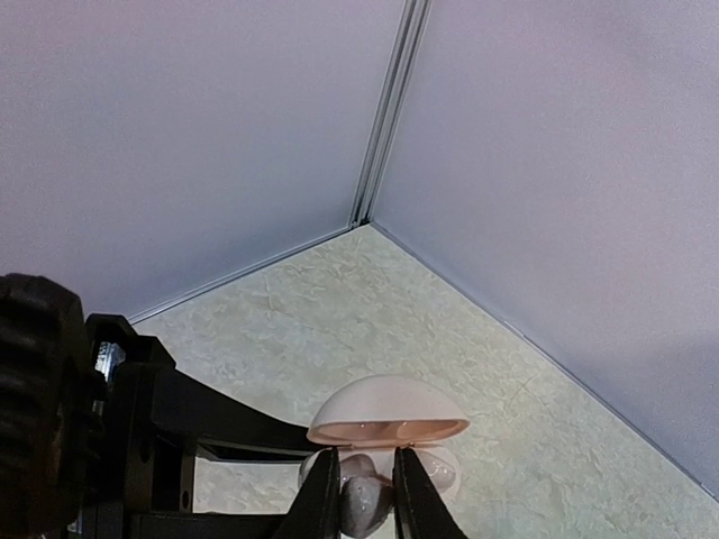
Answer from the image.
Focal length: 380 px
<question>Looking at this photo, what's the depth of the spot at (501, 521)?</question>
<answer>14.5 in.</answer>
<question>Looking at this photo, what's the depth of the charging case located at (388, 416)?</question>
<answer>3.8 in.</answer>
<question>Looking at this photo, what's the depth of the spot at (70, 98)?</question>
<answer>11.3 in.</answer>
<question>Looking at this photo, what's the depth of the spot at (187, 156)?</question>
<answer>17.4 in.</answer>
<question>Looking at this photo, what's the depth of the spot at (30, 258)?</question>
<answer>13.3 in.</answer>
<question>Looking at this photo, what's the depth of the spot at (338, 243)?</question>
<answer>27.8 in.</answer>
